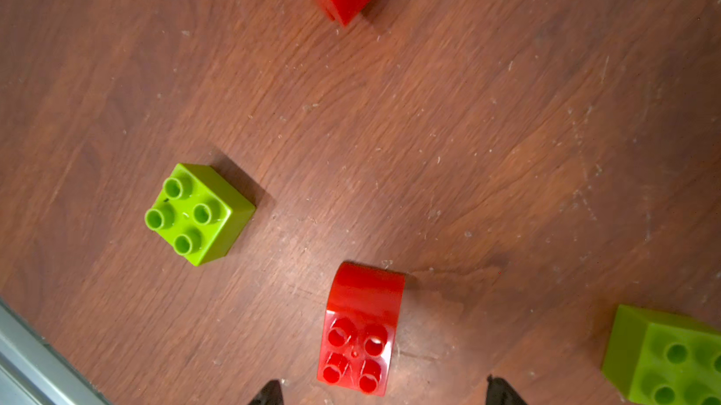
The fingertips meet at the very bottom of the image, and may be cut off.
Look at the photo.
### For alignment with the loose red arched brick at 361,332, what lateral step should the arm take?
left by 1.2cm

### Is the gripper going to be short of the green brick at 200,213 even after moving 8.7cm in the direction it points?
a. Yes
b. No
b. No

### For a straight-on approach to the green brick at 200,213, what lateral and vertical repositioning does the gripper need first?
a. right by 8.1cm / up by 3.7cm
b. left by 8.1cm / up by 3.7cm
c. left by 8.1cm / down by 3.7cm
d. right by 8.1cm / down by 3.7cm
b. left by 8.1cm / up by 3.7cm

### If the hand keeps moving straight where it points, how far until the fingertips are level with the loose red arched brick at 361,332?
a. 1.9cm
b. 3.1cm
b. 3.1cm

